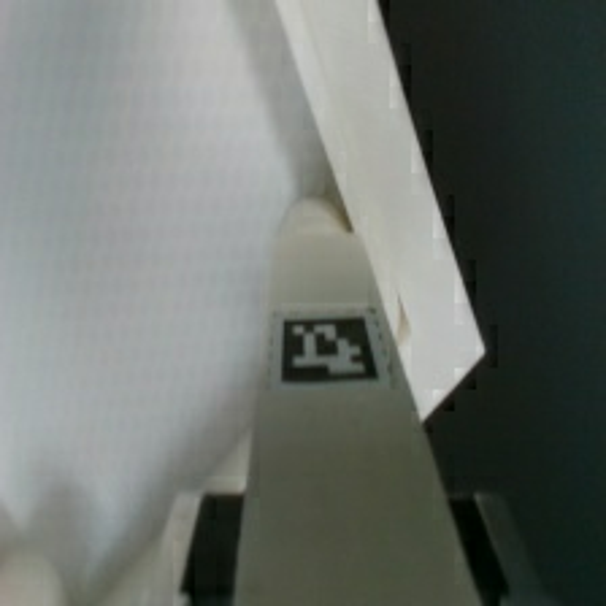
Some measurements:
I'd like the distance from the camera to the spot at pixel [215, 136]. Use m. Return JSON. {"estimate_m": 0.170}
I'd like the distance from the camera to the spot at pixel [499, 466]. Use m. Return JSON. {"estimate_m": 0.202}
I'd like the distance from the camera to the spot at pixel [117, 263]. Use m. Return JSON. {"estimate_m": 0.179}
